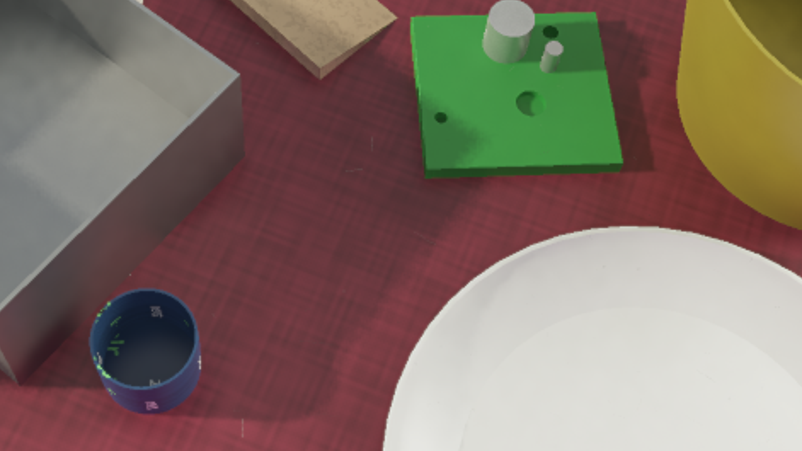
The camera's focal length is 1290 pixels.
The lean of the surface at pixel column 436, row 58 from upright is 90°.
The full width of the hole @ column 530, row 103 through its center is 0.6 in.
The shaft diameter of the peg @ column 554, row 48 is 0.3 in.
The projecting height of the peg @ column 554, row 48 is 0.6 in.
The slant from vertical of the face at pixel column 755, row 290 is 61°.
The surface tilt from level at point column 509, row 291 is 29°.
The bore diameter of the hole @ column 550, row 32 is 0.3 in.
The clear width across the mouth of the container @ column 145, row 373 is 1.7 in.
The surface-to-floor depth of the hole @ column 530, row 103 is 0.2 in.
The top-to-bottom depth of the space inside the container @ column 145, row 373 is 1.2 in.
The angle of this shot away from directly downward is 27°.
